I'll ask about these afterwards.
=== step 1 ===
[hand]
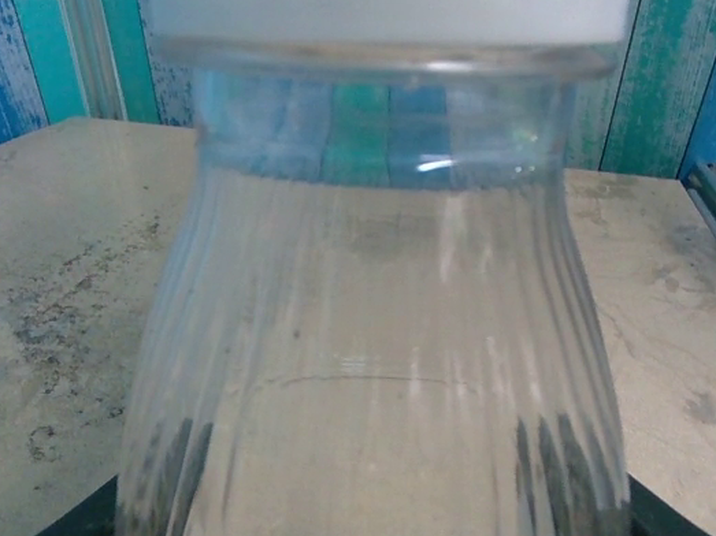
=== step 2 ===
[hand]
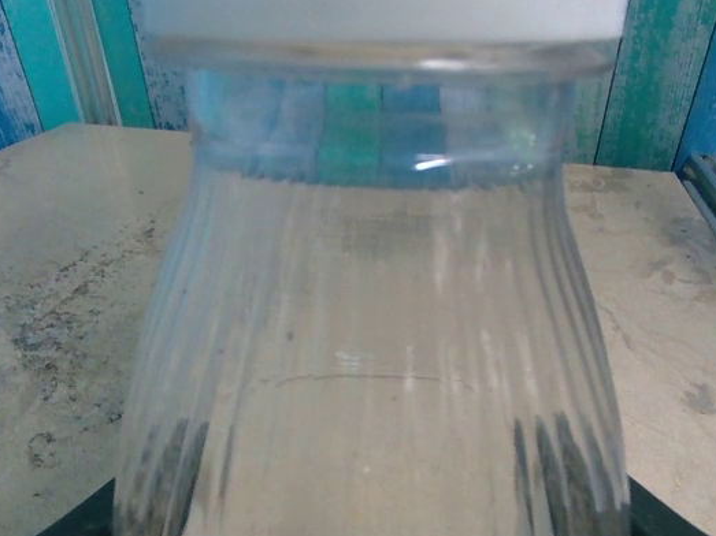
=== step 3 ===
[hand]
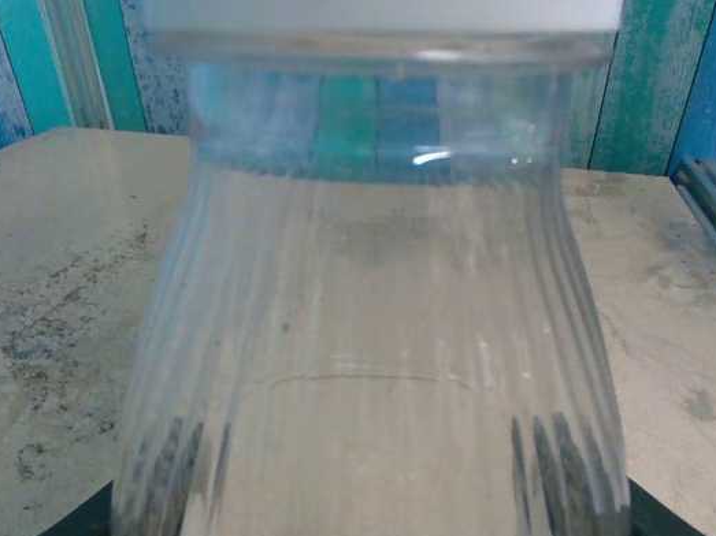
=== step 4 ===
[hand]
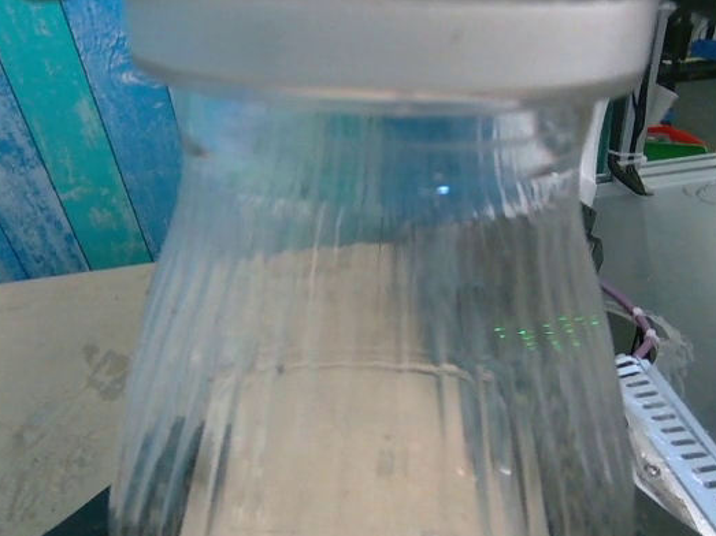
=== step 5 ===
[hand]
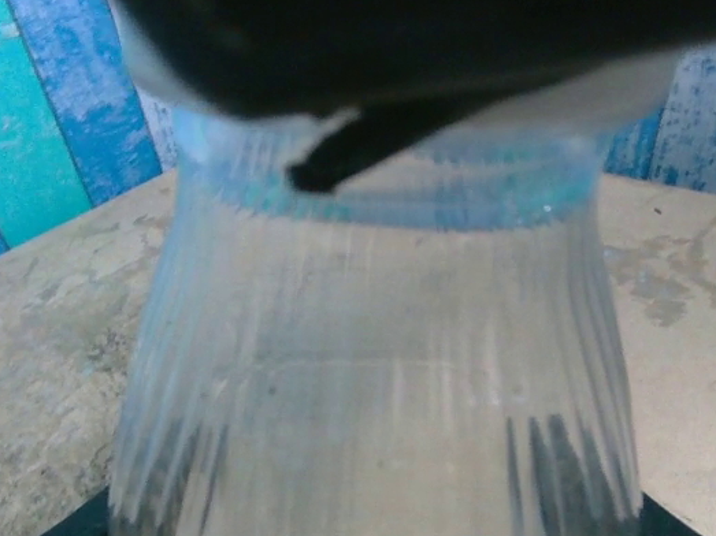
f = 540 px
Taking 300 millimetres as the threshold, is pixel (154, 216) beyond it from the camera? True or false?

true

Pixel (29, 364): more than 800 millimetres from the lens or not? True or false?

false

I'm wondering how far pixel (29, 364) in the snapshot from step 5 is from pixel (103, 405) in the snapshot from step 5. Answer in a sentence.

Measured point to point, pixel (103, 405) in the snapshot from step 5 and pixel (29, 364) in the snapshot from step 5 are 80 millimetres apart.

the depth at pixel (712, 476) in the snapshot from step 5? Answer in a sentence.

The distance between the lens and pixel (712, 476) in the snapshot from step 5 is 278 millimetres.

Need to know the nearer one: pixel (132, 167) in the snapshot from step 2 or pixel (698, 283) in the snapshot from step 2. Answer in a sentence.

Of pixel (698, 283) in the snapshot from step 2 and pixel (132, 167) in the snapshot from step 2, the one nearer the lens is pixel (698, 283) in the snapshot from step 2.

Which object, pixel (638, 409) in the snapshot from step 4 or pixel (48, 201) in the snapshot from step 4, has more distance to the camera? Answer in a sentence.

As for pixel (638, 409) in the snapshot from step 4 and pixel (48, 201) in the snapshot from step 4, the farther away is pixel (48, 201) in the snapshot from step 4.

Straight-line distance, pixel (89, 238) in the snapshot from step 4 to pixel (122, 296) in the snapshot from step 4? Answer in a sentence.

The real-world distance between pixel (89, 238) in the snapshot from step 4 and pixel (122, 296) in the snapshot from step 4 is approximately 144 millimetres.

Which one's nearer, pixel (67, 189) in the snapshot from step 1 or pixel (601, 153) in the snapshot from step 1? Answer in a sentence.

For pixel (67, 189) in the snapshot from step 1 versus pixel (601, 153) in the snapshot from step 1, closer to the camera is pixel (67, 189) in the snapshot from step 1.

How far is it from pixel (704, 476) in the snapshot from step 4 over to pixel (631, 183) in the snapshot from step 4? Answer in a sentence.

The straight-line distance between pixel (704, 476) in the snapshot from step 4 and pixel (631, 183) in the snapshot from step 4 is 443 millimetres.

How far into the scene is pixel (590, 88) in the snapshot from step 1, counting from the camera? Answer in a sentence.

Looking through the camera, pixel (590, 88) in the snapshot from step 1 is about 552 millimetres away.

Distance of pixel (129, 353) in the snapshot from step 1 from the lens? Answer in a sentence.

From where the picture was taken, pixel (129, 353) in the snapshot from step 1 is about 292 millimetres away.

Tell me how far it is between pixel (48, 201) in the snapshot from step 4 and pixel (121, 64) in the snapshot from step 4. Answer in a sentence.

distance from pixel (48, 201) in the snapshot from step 4 to pixel (121, 64) in the snapshot from step 4 is roughly 195 millimetres

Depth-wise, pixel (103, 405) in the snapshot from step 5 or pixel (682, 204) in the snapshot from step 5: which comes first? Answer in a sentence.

Of the two, pixel (103, 405) in the snapshot from step 5 and pixel (682, 204) in the snapshot from step 5, the one nearest the camera is pixel (103, 405) in the snapshot from step 5.

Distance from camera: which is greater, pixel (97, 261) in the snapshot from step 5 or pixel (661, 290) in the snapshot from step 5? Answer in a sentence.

Between pixel (661, 290) in the snapshot from step 5 and pixel (97, 261) in the snapshot from step 5, the one that lies farther from the camera is pixel (97, 261) in the snapshot from step 5.

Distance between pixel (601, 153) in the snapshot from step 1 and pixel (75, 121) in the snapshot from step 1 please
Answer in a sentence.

As the crow flies, pixel (601, 153) in the snapshot from step 1 to pixel (75, 121) in the snapshot from step 1 is 626 millimetres.

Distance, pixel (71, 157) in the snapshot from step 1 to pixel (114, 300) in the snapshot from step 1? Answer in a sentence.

The Euclidean distance from pixel (71, 157) in the snapshot from step 1 to pixel (114, 300) in the snapshot from step 1 measures 289 millimetres.

